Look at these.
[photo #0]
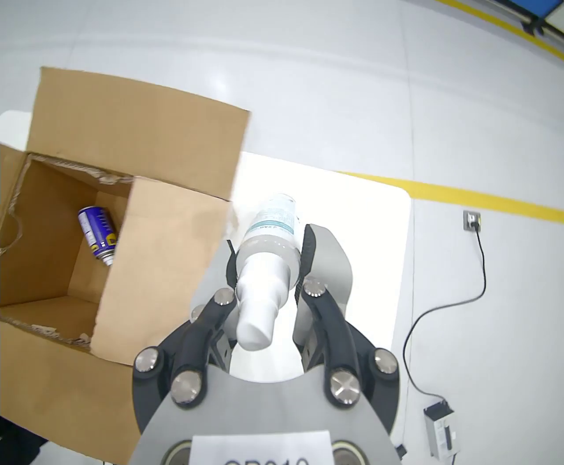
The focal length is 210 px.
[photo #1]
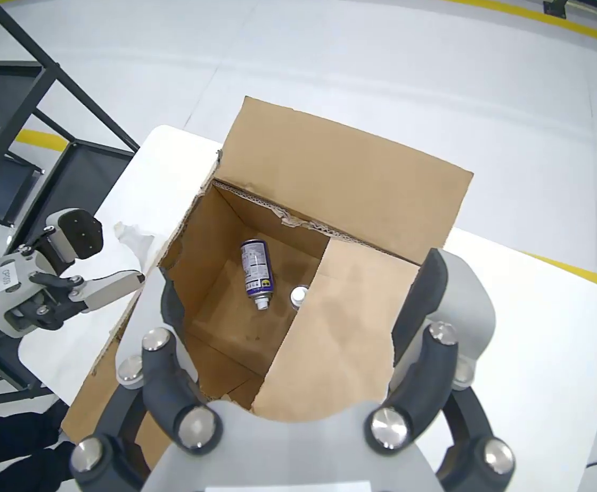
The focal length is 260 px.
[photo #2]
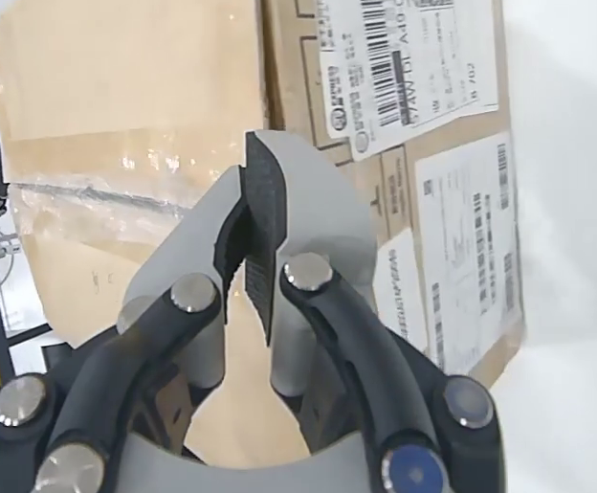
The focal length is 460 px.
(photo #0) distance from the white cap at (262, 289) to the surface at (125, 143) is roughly 12.4in
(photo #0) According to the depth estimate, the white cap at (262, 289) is 3.7in from the camera.
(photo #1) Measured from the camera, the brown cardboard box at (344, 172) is 12.4in away.
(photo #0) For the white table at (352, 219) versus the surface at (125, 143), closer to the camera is the surface at (125, 143).
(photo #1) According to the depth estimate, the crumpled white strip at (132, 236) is 21.1in from the camera.
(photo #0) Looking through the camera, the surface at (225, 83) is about 45.7in away.
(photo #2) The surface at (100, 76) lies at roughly 8.0in from the camera.
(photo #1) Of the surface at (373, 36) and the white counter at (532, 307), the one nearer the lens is the white counter at (532, 307).
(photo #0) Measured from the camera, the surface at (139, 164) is 11.3in away.
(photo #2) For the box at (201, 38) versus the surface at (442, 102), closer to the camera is the box at (201, 38).
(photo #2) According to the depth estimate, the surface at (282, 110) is 5.3in from the camera.
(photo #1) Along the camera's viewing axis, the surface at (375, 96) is 51.4in out.
